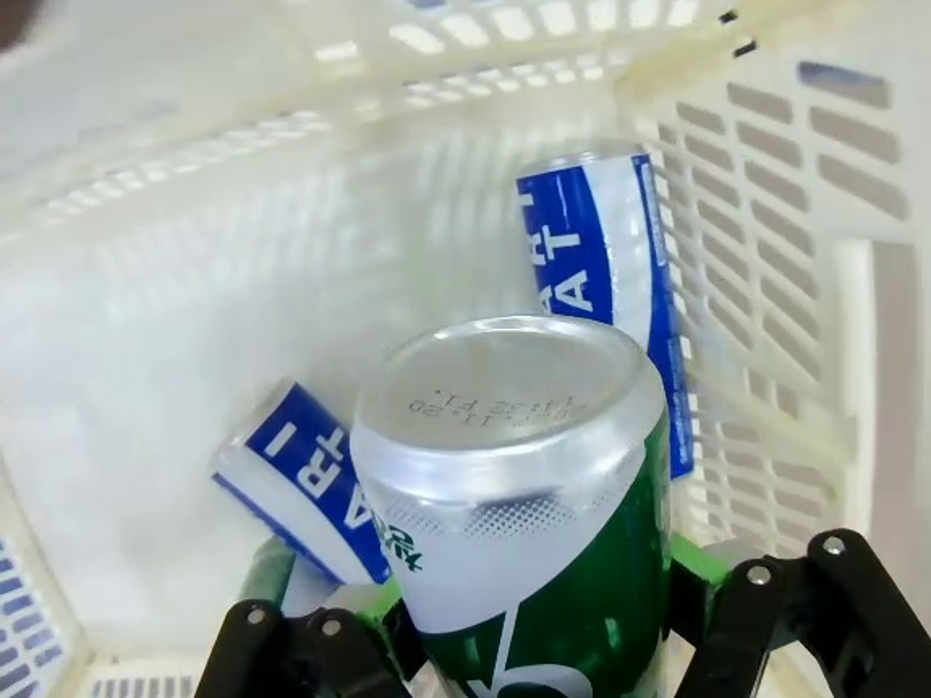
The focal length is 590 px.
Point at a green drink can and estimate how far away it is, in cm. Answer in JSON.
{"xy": [518, 504], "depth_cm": 8.1}
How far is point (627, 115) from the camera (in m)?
0.23
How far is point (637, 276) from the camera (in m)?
0.20
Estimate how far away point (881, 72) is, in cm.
9.5
